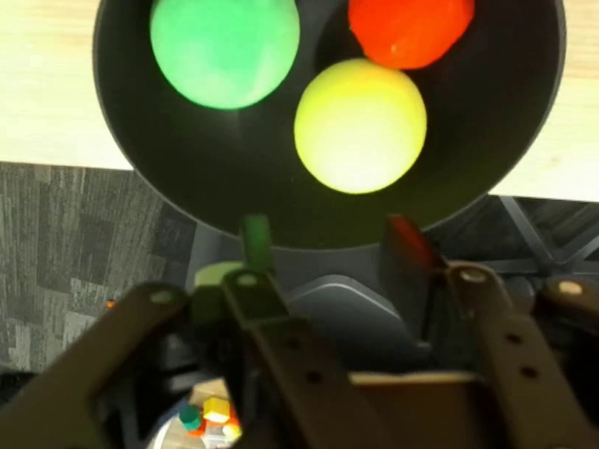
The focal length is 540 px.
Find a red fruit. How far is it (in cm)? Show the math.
Location: (410, 19)
Edges: (348, 21), (470, 21)
Size in the image = 470 - 348 = 122 px
Real size ≈ 4.7 cm
Depth = focal length × real size / size in the image = 540 × 4.7 / 122 = 20.8 cm
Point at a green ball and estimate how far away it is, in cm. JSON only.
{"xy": [225, 39], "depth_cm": 20.4}
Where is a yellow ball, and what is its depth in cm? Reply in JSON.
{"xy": [359, 126], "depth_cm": 22.4}
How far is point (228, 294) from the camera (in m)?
0.118
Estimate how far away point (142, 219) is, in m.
1.425
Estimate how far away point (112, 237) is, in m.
1.494
